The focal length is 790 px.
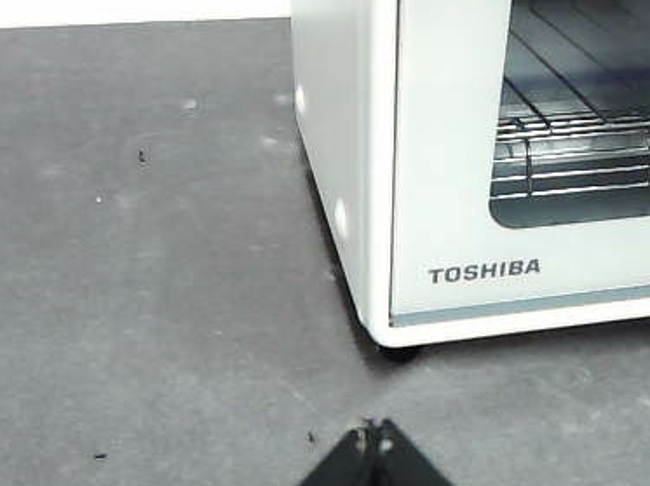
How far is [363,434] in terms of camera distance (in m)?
0.120

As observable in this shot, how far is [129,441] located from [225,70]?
38.2 cm

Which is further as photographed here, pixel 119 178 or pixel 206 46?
pixel 206 46

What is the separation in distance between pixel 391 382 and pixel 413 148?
0.105 metres

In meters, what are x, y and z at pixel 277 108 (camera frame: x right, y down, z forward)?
(-0.031, -0.091, 0.545)

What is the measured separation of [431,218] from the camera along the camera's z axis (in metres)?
0.257

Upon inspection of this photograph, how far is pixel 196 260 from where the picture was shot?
1.270 feet

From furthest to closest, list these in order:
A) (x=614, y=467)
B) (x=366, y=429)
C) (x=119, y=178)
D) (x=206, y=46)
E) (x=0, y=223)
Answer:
1. (x=206, y=46)
2. (x=119, y=178)
3. (x=0, y=223)
4. (x=614, y=467)
5. (x=366, y=429)

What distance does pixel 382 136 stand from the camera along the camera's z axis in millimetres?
238

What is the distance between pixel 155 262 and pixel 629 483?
9.26 inches

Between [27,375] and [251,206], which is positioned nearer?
[27,375]

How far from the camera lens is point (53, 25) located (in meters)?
0.709

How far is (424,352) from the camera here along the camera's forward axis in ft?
1.054

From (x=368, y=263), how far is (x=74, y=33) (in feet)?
1.688

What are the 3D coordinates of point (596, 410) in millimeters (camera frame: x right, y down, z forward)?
(102, 63, 289)

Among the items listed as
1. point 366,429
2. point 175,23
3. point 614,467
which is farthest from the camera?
point 175,23

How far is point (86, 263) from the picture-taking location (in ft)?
1.268

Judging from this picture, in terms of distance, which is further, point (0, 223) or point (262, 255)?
point (0, 223)

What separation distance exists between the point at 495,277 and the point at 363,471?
0.584 ft

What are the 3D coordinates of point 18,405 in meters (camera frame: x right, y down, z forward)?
(-0.115, 0.061, 0.303)

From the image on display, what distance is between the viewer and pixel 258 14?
721mm

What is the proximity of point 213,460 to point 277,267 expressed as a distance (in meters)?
0.123

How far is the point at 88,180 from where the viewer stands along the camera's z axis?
1.514 feet
